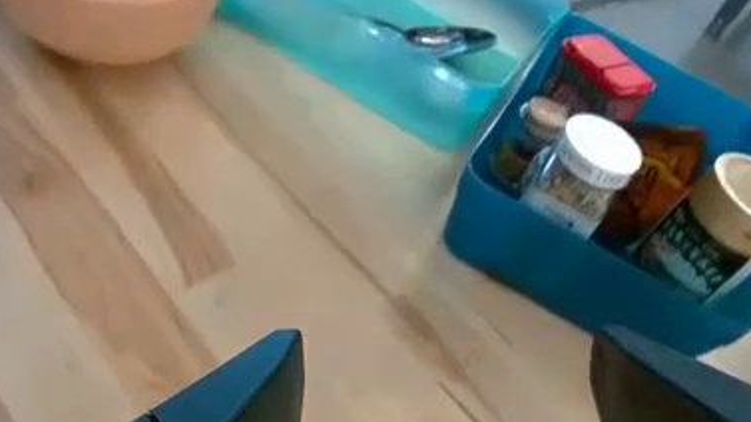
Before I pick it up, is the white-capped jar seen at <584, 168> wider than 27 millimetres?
yes
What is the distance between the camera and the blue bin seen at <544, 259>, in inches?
14.8 inches
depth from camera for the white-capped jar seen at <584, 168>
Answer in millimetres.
334 millimetres
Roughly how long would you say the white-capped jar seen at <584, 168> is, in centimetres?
6.0 centimetres
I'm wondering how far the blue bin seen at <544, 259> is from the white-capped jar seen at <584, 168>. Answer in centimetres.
6.5 centimetres
